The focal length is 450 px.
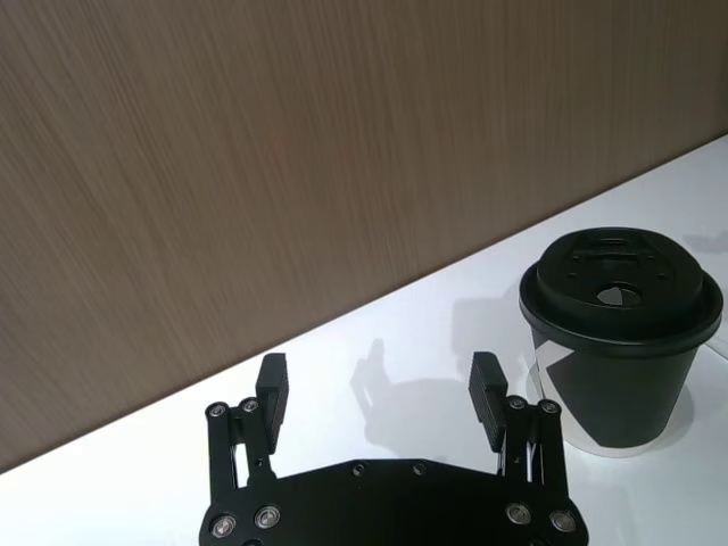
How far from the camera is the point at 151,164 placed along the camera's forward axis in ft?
1.00

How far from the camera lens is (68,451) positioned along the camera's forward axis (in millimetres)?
347

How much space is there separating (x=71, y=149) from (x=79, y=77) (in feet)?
0.14

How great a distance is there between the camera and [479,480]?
0.371 feet

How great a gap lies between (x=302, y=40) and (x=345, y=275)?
19.7cm

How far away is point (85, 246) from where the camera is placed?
1.004 feet

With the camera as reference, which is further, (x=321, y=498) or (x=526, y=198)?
(x=526, y=198)

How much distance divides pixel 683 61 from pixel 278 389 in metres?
0.60

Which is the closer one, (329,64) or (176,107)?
(176,107)

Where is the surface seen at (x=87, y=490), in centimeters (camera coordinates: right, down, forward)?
(-19.3, 15.0, 30.9)

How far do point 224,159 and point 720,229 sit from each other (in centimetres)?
44.9

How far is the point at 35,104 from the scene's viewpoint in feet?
0.86

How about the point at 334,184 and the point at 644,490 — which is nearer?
the point at 644,490

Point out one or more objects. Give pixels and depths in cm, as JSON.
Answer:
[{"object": "cup", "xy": [621, 341], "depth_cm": 19.1}]

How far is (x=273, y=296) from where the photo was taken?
1.285ft

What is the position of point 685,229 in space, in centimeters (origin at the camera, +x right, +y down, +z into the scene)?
(31.2, -4.5, 42.9)

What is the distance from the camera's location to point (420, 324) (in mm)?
391

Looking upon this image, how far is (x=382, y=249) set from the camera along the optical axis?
42.4 centimetres
